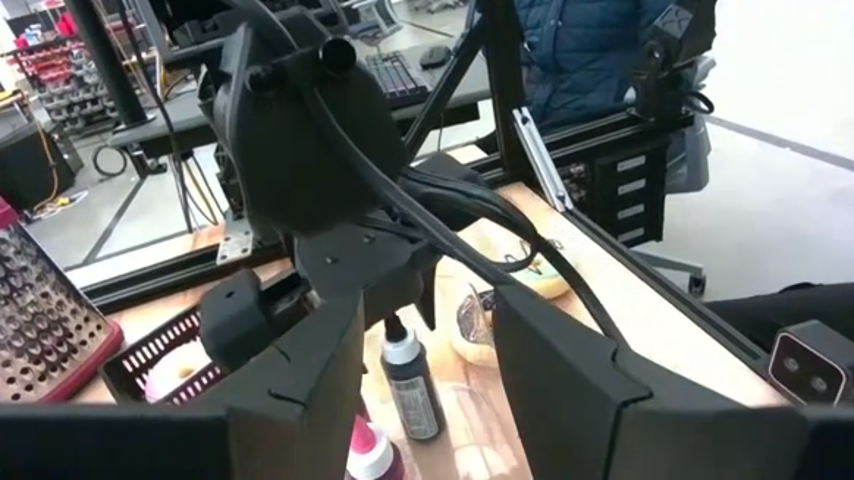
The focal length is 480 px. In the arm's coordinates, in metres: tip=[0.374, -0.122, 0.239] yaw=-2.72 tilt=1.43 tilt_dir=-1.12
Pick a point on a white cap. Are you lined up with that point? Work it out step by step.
White cap: at (399, 353)
Spot straight below the gripper: below the picture
Gap right in the picture ≈ -0.041 m
Gap up in the picture ≈ 0.155 m
Picture right, in the arm's axes = (cos(yaw), sin(yaw)) = (cos(-2.72), sin(-2.72)) = (-0.912, -0.409)
Picture up, in the arm's axes = (-sin(yaw), cos(yaw)) = (0.409, -0.912)
Move = gap right · picture right + gap up · picture up = -0.041 · (-0.912, -0.409) + 0.155 · (0.409, -0.912) = (0.101, -0.125) m
New position = tip + move = (0.374, -0.122) + (0.101, -0.125) = (0.475, -0.247) m
Distance to move = √(0.101² + (-0.125)²) = 0.161 m
Lined up (within 0.02 m)? 0.161 ≥ 0.02, so no
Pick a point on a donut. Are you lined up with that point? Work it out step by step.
Donut: at (187, 360)
Spot straight below the gripper: below the picture
Gap right in the picture ≈ -0.273 m
Gap up in the picture ≈ 0.265 m
Picture right, in the arm's axes = (cos(yaw), sin(yaw)) = (cos(-2.72), sin(-2.72)) = (-0.912, -0.409)
Picture up, in the arm's axes = (-sin(yaw), cos(yaw)) = (0.409, -0.912)
Move = gap right · picture right + gap up · picture up = -0.273 · (-0.912, -0.409) + 0.265 · (0.409, -0.912) = (0.357, -0.130) m
New position = tip + move = (0.374, -0.122) + (0.357, -0.130) = (0.731, -0.252) m
Distance to move = √(0.357² + (-0.130)²) = 0.380 m
Lined up (within 0.02 m)? 0.380 ≥ 0.02, so no
